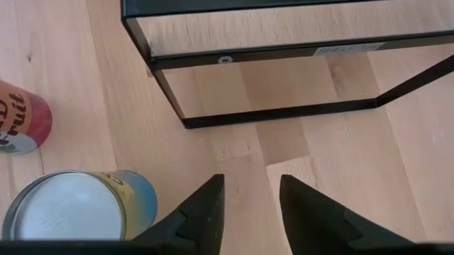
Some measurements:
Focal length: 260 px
**Question:** To bring the red can at (x=10, y=116) to the silver-topped can at (x=79, y=206), should the robot move it toward the left or the right side of the image?
**Answer:** right

**Question:** If the gripper travels 20 cm the way it's pointing, do its fingertips pass the point level with the red can at (x=10, y=116)?
**Answer:** Yes.

**Question:** In screen terms, is the red can at (x=10, y=116) up or down from the silver-topped can at (x=79, y=206)?
**Answer:** up

